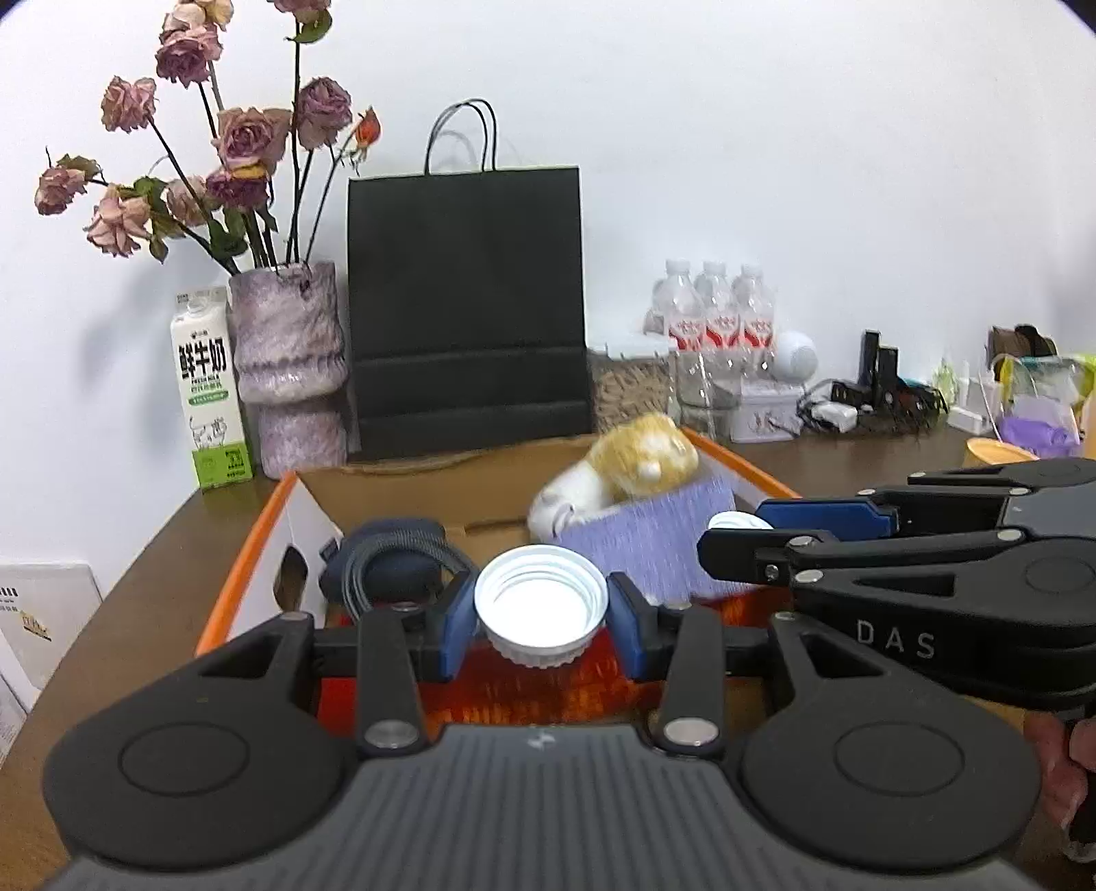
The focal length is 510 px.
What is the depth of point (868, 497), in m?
0.158
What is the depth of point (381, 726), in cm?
6.1
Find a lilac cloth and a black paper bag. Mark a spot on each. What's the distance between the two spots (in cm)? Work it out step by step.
Lilac cloth: pixel (651, 542), depth ~ 29.6 cm
Black paper bag: pixel (466, 309), depth ~ 52.6 cm
Gap in the image plane ~ 25.4 cm
Depth gap = 52.6 - 29.6 = 23.0 cm
Distance = sqrt(gap in the image plane**2 + depth gap**2) = sqrt(25.4**2 + 23.0**2) = 34.3 cm
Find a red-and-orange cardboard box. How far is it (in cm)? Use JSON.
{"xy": [247, 569], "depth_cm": 23.6}
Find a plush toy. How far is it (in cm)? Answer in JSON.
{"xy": [641, 456], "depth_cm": 33.3}
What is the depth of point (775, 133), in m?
0.625
